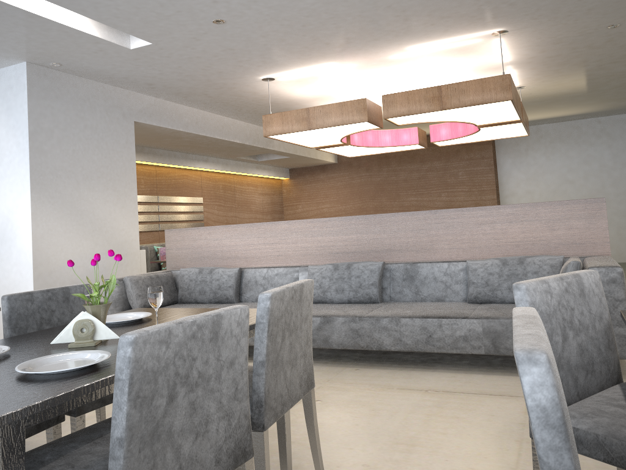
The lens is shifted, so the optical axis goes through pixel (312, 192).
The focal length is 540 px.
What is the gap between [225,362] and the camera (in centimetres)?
125

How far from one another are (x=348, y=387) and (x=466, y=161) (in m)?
7.31

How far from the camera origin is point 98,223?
5.17 meters

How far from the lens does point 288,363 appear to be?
1.68 metres

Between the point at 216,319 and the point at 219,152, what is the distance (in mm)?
7320

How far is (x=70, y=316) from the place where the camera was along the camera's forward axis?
2212 millimetres

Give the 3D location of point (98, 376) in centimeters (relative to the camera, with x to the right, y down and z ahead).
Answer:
(-49, 42, 122)

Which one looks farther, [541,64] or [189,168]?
[189,168]

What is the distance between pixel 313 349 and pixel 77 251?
2.37m

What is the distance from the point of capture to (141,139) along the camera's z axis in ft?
22.5

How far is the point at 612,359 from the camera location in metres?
1.52

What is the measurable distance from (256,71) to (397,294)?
2622 mm

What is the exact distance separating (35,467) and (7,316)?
3.28ft

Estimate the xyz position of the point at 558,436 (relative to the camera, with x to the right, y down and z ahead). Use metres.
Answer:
(0.31, 0.31, 0.68)

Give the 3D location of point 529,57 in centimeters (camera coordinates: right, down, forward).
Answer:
(219, -136, 547)

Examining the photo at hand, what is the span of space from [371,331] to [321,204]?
24.7 feet

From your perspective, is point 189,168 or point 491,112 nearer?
point 491,112

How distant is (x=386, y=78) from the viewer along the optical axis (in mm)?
5884

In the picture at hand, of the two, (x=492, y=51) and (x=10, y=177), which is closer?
(x=10, y=177)

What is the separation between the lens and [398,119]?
16.8 ft

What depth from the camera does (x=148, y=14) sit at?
3.80m

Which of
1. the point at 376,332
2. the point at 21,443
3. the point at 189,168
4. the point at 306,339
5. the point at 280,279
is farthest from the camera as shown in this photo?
the point at 189,168

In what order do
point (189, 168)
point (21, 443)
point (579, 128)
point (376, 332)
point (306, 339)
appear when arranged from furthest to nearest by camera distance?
point (579, 128), point (189, 168), point (376, 332), point (306, 339), point (21, 443)
